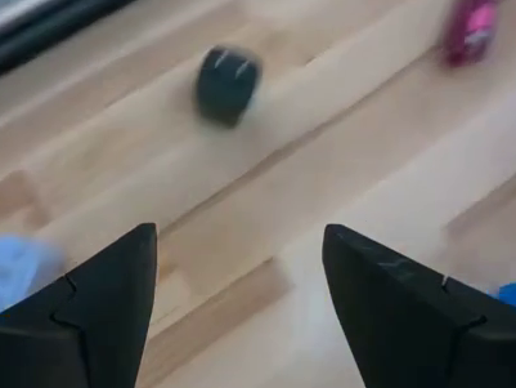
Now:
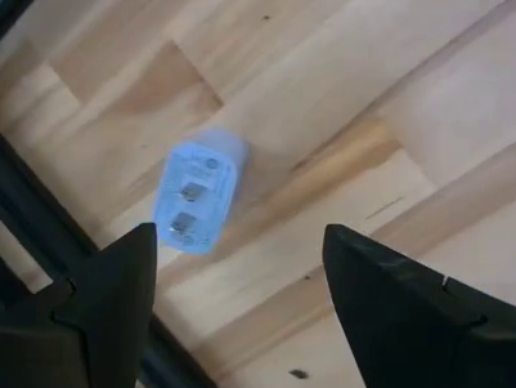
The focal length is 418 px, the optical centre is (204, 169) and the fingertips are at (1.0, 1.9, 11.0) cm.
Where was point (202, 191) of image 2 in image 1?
[10, 275]
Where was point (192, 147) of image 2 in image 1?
[15, 241]
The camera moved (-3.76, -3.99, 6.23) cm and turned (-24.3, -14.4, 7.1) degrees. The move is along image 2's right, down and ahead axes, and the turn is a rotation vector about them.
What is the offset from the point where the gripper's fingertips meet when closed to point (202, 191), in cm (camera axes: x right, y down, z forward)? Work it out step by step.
In image 1: (10, 275)
Lens distortion: small
With the camera's turn undone = (10, 275) rotated by (24.3, 14.4, -7.1) degrees = (133, 108)
Disparity in y = 108 - 191 = -83 px
Pixels from centre = 108 - 169 = -61 px
Depth = (focal length · move down - pixels from centre · move ahead) / disparity = (418 · (-3.99) - (-61) · 6.23) / (-83) = (-1667.82 - (-380.03)) / (-83) = -1287.79 / (-83) = 15.5 cm
Right of the camera = (x - centre x) · depth / focal length = (202 - 204) · 15.5 / 418 = -0.1 cm
Down from the camera = (y - centre y) · depth / focal length = (191 - 169) · 15.5 / 418 = 0.8 cm
From the fingertips = (right, down, depth) - fingertips = (-0.1, 0.8, 15.5) - (1.0, 1.9, 11.0) = (-1.1, -1.1, 4.5) cm
Between the fingers? no
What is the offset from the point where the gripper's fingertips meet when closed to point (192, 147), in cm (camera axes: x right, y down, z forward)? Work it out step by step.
In image 1: (15, 241)
Lens distortion: small
With the camera's turn undone = (15, 241) rotated by (24.3, 14.4, -7.1) degrees = (130, 77)
Disparity in y = 77 - 147 = -70 px
Pixels from centre = 77 - 169 = -92 px
Depth = (focal length · move down - pixels from centre · move ahead) / disparity = (418 · (-3.99) - (-92) · 6.23) / (-70) = (-1667.82 - (-573.16)) / (-70) = -1094.66 / (-70) = 15.6 cm
Right of the camera = (x - centre x) · depth / focal length = (192 - 204) · 15.6 / 418 = -0.4 cm
Down from the camera = (y - centre y) · depth / focal length = (147 - 169) · 15.6 / 418 = -0.8 cm
From the fingertips = (right, down, depth) - fingertips = (-0.4, -0.8, 15.6) - (1.0, 1.9, 11.0) = (-1.4, -2.7, 4.6) cm
Between the fingers? no
